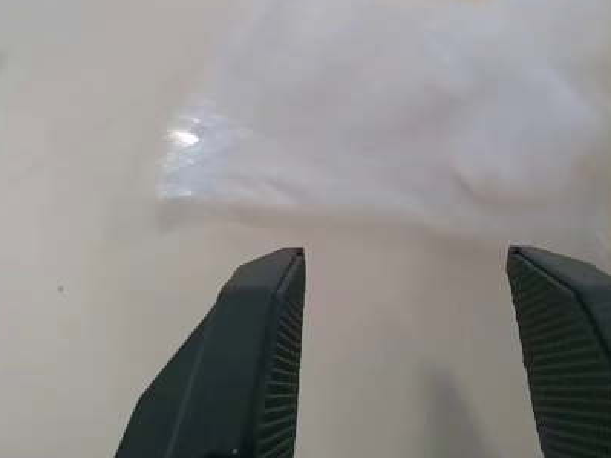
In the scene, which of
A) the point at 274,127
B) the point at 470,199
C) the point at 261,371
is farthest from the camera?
the point at 274,127

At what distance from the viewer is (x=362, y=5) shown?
0.22 meters

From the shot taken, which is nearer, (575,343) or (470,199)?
(575,343)

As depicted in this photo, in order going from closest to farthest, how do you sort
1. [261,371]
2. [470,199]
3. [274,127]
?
[261,371], [470,199], [274,127]

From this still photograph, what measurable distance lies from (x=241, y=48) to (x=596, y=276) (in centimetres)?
17.9

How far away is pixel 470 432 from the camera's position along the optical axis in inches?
3.97

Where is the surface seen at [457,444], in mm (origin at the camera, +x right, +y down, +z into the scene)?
(26, 37, 100)

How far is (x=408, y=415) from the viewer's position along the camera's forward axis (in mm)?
106

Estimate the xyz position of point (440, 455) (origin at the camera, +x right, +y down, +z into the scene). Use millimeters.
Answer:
(23, 38, 100)

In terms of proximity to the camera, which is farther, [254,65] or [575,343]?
[254,65]

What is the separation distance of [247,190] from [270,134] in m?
0.02

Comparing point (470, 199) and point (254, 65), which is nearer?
point (470, 199)

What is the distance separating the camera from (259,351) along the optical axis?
68mm

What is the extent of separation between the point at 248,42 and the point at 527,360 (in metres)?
0.17

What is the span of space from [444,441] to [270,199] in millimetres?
91

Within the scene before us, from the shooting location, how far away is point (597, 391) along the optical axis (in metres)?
0.06

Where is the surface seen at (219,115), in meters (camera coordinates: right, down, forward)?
(-0.029, -0.039, 0.207)

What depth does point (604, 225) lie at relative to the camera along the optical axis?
126 millimetres

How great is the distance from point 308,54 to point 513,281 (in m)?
0.13

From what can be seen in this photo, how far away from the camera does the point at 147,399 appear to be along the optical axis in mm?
67

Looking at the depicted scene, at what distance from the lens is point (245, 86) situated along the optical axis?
0.21m

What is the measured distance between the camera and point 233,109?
0.21m

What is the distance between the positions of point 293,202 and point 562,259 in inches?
3.43
